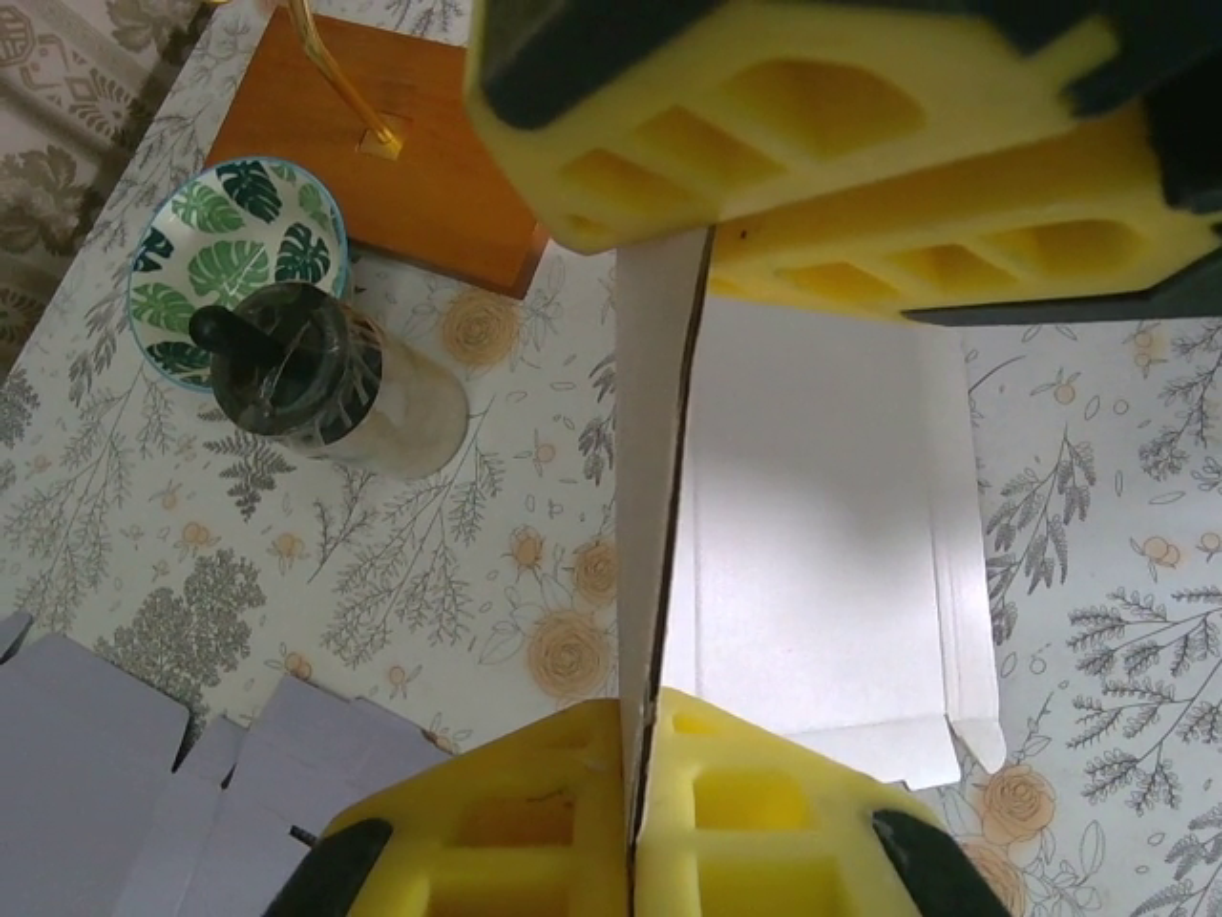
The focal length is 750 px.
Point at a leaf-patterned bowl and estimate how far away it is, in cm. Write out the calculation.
Location: (252, 224)
Opposite edges: (133, 332), (329, 192)
Size in the image = √((329 - 133)² + (332 - 192)²) = 241 px
Real size ≈ 12.2 cm
Depth = focal length · real size / size in the image = 750 · 12.2 / 241 = 38.0 cm
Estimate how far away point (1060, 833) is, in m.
0.298
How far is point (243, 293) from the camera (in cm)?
41.0
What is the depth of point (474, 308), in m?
0.392
